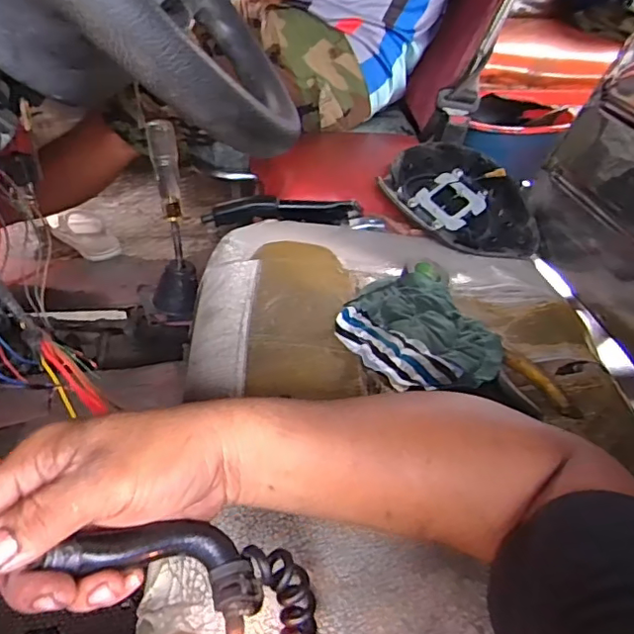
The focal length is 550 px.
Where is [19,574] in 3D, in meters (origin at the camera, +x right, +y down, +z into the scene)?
(-0.137, 0.118, 0.253)

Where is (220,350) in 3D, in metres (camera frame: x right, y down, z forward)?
(-0.091, 0.032, 0.515)

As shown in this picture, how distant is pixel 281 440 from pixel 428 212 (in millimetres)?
520

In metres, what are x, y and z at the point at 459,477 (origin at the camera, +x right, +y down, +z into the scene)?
(0.085, 0.096, 0.330)

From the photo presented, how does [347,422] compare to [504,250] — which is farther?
[504,250]

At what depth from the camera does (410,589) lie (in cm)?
36.3

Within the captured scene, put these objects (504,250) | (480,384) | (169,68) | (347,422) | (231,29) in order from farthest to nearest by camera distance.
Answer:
(504,250), (480,384), (231,29), (347,422), (169,68)

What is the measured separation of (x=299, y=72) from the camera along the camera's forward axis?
85.9 centimetres

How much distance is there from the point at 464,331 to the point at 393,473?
0.937ft

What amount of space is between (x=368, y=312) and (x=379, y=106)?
1.841 feet

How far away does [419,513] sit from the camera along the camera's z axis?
1.116 ft

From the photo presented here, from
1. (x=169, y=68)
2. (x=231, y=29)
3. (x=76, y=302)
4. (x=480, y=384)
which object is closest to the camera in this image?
(x=169, y=68)

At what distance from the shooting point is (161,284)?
937 millimetres

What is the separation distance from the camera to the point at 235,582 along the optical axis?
0.974 ft

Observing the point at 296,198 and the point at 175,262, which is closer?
the point at 296,198

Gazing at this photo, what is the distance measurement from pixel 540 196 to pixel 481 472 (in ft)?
1.706

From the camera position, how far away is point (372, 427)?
33.8cm

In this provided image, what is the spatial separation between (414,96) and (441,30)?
4.68 inches

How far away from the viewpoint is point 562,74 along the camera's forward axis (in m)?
1.102

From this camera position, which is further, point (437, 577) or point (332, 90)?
point (332, 90)

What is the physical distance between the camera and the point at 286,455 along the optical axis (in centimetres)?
31.7

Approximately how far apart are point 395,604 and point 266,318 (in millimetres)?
279

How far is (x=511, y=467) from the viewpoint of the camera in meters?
0.332
